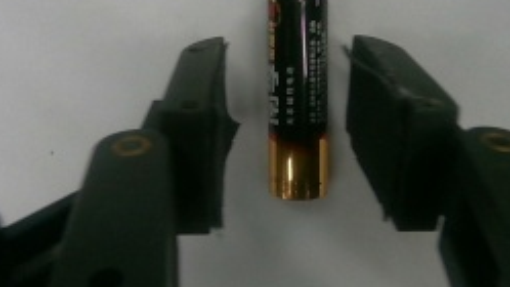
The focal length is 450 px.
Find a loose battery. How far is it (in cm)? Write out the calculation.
Position in the image: (295, 89)
Edges: (268, 91), (325, 90)
Span in pixels = sqrt((325 - 268)^2 + (91 - 90)^2) = 57 px
Real span ≈ 1.3 cm
Depth = focal length * real span / span in pixels = 450 * 1.3 / 57 = 10.3 cm
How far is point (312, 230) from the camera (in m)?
0.115
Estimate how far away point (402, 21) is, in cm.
11.0
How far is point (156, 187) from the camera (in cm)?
6.3
